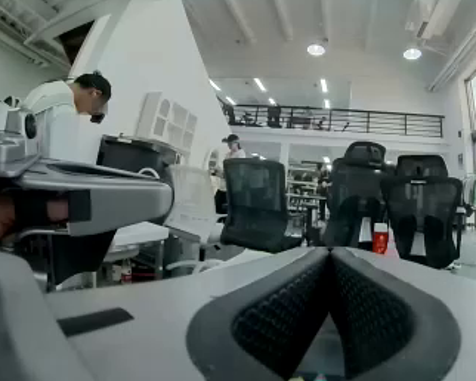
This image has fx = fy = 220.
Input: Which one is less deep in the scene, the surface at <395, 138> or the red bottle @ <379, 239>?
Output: the red bottle @ <379, 239>
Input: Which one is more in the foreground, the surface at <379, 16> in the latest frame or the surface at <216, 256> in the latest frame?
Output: the surface at <216, 256> in the latest frame
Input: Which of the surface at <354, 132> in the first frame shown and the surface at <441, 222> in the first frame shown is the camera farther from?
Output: the surface at <354, 132> in the first frame shown
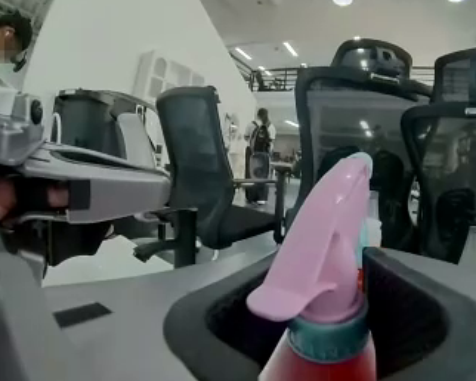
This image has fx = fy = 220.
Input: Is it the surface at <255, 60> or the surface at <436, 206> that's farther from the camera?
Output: the surface at <255, 60>
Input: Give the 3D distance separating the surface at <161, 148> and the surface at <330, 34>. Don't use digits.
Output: four hundred sixty-one centimetres
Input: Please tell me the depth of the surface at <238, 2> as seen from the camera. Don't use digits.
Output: four hundred eighty-seven centimetres
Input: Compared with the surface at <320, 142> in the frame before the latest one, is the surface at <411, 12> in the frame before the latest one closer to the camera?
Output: yes
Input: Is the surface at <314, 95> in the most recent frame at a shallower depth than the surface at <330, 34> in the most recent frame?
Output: yes
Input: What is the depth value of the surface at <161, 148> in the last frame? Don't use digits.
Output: two hundred sixty-one centimetres
